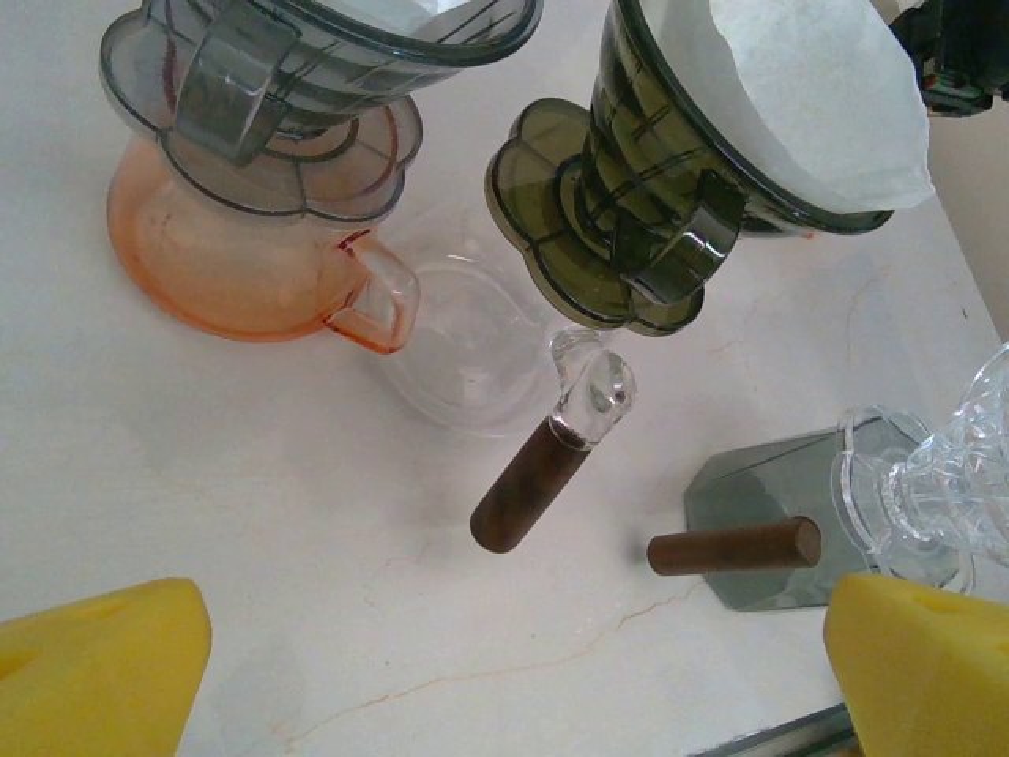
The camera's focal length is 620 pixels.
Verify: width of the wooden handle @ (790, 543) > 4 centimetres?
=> Nope.
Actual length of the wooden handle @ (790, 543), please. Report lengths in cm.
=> 8.1 centimetres.
